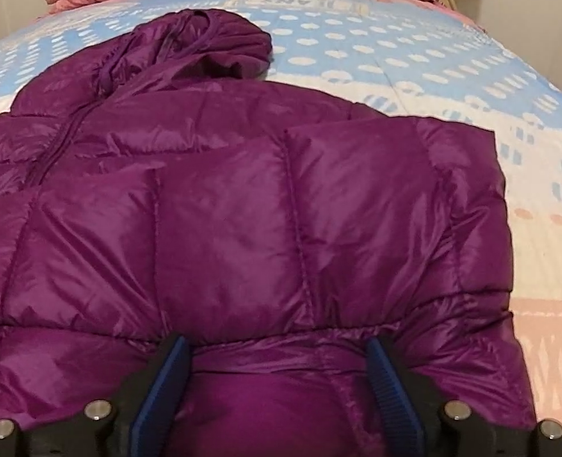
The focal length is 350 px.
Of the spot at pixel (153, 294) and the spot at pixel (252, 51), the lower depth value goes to the spot at pixel (153, 294).
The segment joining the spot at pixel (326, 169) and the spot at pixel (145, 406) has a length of 99 mm.
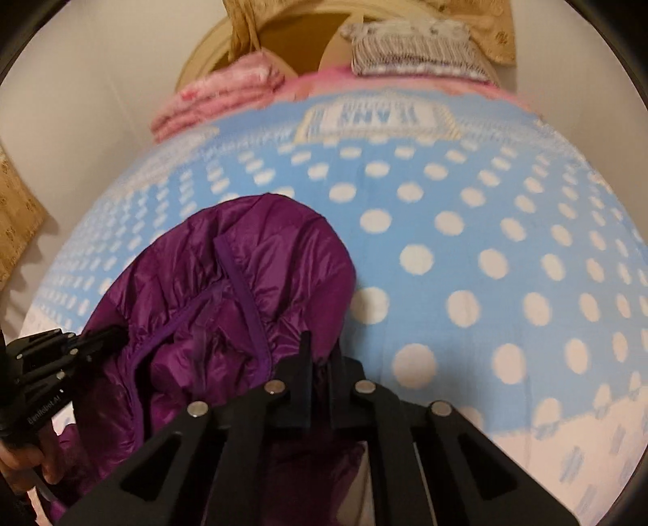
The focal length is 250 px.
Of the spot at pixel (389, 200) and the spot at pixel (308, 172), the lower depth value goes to the spot at pixel (389, 200).
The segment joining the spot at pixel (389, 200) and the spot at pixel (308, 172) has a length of 115 mm.
